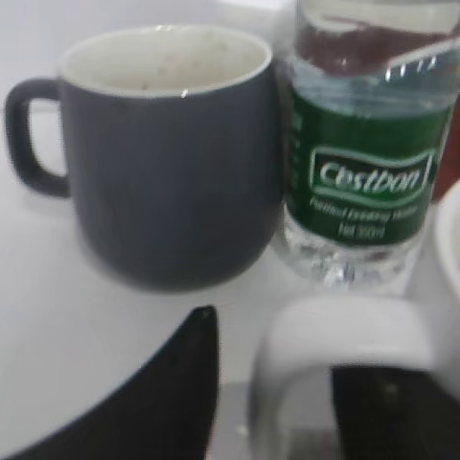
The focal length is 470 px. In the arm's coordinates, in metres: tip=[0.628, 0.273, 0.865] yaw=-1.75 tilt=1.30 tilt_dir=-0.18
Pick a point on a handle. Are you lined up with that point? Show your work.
Handle: at (340, 331)
Where the gripper would land if lowered straight down: (269, 421)
Error right in the image: about 0.015 m
Error up in the image: about -0.009 m, after correcting for the viewing angle (in raw pixels, the point is above the landing spot)
Image right, in the arm's axes = (cos(yaw), sin(yaw)) = (cos(-1.75), sin(-1.75)) = (-0.178, -0.984)
Image up, in the arm's axes = (-sin(yaw), cos(yaw)) = (0.984, -0.178)
Move = error right * image right + error up * image up = 0.015 * (-0.178, -0.984) + (-0.009) * (0.984, -0.178) = (-0.012, -0.013) m
Target = tip + move = (0.628, 0.273) + (-0.012, -0.013) = (0.616, 0.260) m
Length of the move = sqrt((-0.012)^2 + (-0.013)^2) = 0.018 m
Lined up (within 0.02 m)? 0.018 < 0.02, so yes
